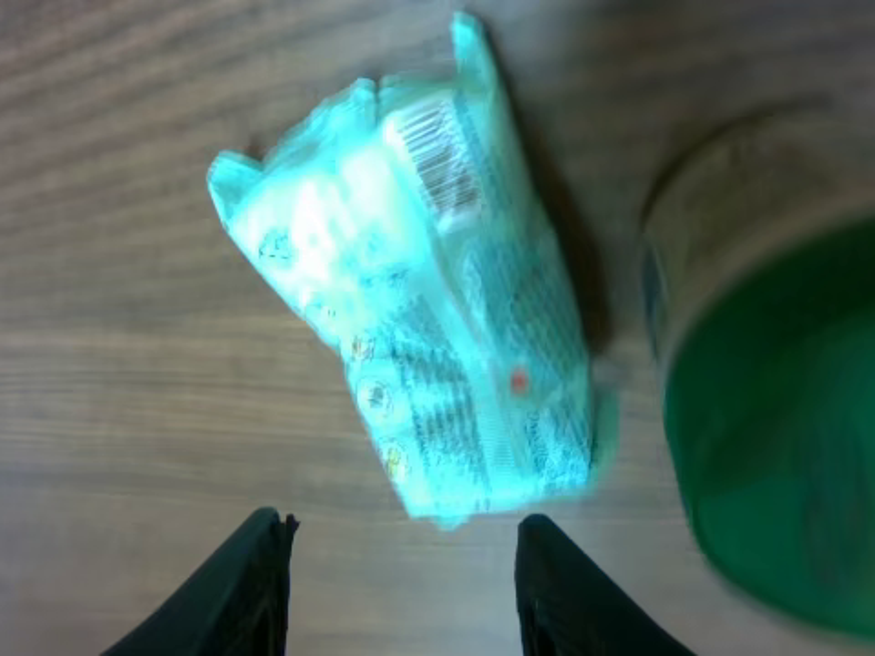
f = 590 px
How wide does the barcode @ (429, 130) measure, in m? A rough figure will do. Around 0.01 metres.
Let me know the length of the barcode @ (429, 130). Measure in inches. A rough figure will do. Around 1 inch.
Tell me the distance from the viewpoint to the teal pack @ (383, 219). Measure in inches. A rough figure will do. Around 5 inches.
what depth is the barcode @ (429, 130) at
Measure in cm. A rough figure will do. Around 12 centimetres.
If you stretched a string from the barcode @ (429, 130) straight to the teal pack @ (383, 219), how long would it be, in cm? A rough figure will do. Around 2 centimetres.
